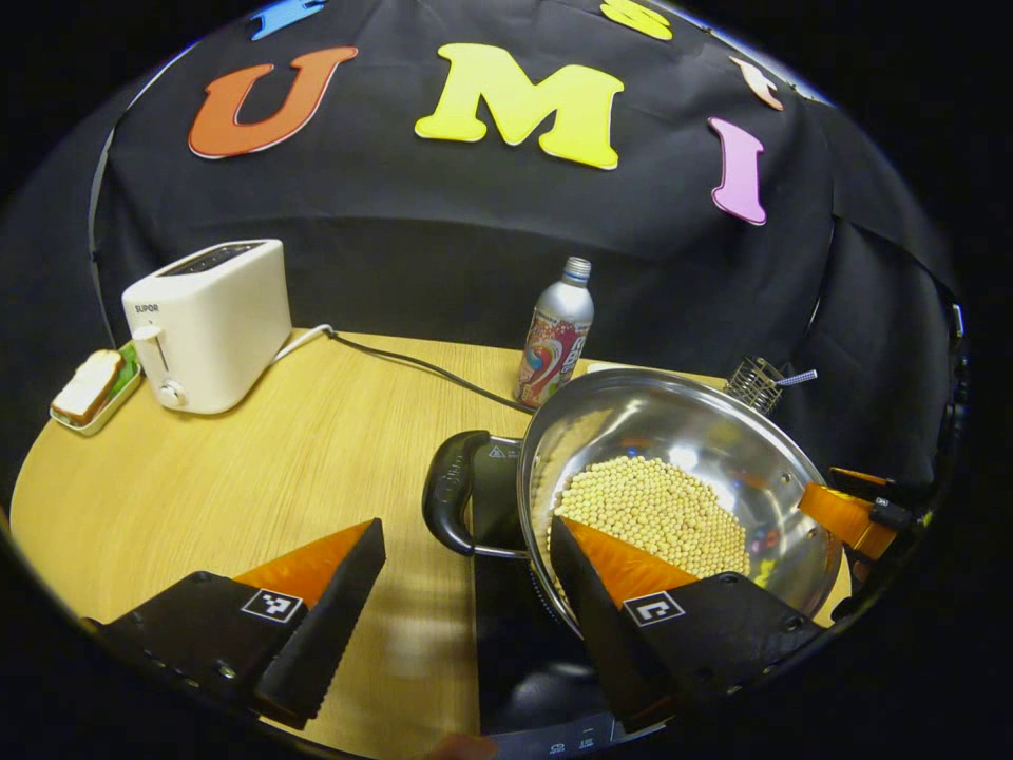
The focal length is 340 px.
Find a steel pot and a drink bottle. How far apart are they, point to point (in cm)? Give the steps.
Steel pot: pixel (683, 414), depth ≈ 24.8 cm
Drink bottle: pixel (557, 339), depth ≈ 31.9 cm
Offset in the image plane ≈ 12.4 cm
Depth offset = 31.9 - 24.8 = 7.1 cm
Straight-line distance = sqrt(offset in the image plane^2 + depth offset^2) = sqrt(12.4^2 + 7.1^2) = 14.3 cm
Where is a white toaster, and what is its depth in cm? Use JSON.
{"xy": [212, 322], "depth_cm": 22.9}
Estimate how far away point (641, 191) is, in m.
0.452
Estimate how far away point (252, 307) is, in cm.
29.8
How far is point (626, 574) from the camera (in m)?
0.089
